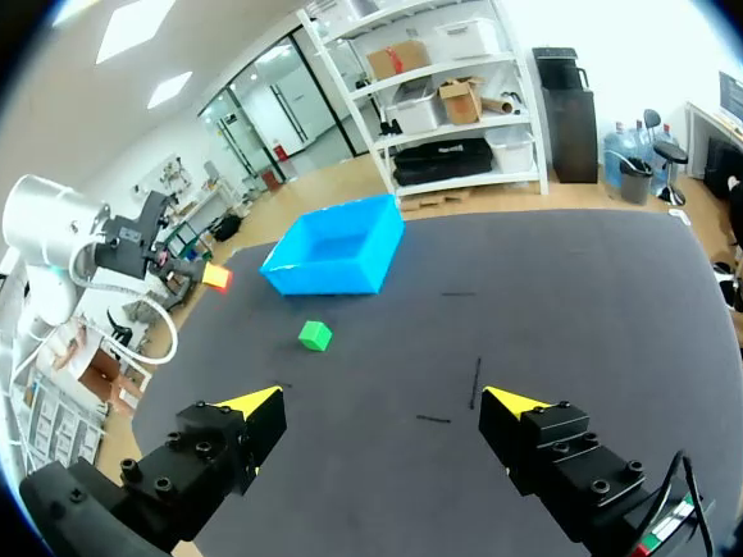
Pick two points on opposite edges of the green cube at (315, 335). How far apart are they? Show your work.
Real size ≈ 4.6 cm
Endpoints: (301, 328), (330, 343)
Apparent size = √((330 - 301)² + (343 - 328)²) = 33 px
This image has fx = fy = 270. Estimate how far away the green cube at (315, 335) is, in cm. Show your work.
Depth = focal length · real size / apparent size = 270 · 4.6 / 33 = 37.6 cm
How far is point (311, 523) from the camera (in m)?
0.209
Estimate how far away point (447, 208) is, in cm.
178.2
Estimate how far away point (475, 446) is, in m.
0.218
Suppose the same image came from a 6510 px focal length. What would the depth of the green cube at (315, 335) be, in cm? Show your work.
Depth = focal length · real size / apparent size = 6510 · 4.6 / 33 = 907.5 cm
